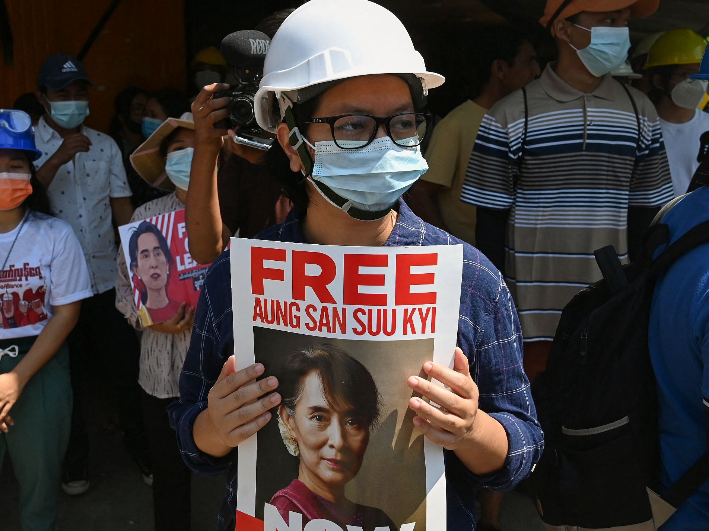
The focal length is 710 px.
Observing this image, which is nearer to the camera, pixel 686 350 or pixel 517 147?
pixel 686 350

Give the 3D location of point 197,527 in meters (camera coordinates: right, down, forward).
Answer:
(-0.78, 1.31, 3.55)

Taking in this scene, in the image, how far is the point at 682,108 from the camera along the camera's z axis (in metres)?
4.33

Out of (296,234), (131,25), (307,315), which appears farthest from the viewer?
(131,25)

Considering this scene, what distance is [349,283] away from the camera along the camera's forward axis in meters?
1.18

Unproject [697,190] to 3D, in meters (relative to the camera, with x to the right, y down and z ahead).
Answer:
(0.81, -0.18, 1.73)

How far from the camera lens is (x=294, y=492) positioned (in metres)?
1.26

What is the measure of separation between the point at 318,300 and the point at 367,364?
134 mm

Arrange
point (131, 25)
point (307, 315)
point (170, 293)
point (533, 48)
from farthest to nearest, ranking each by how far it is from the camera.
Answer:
point (131, 25) > point (533, 48) > point (170, 293) > point (307, 315)

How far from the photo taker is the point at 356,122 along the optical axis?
1302mm

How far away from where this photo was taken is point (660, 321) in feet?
5.25

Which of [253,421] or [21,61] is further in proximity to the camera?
[21,61]

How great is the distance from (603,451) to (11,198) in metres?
2.43

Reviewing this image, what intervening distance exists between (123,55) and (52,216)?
2667mm

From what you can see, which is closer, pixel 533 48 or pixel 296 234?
pixel 296 234

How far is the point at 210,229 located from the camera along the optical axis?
2346 millimetres

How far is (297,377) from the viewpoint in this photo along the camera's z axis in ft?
4.05

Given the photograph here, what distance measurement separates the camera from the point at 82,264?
304cm

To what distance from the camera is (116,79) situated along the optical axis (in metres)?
5.27

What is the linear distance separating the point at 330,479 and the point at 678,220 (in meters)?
1.02

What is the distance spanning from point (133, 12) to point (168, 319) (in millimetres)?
3543

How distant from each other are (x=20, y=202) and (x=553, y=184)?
88.3 inches

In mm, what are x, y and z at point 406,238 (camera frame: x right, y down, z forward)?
(102, -54, 1429)
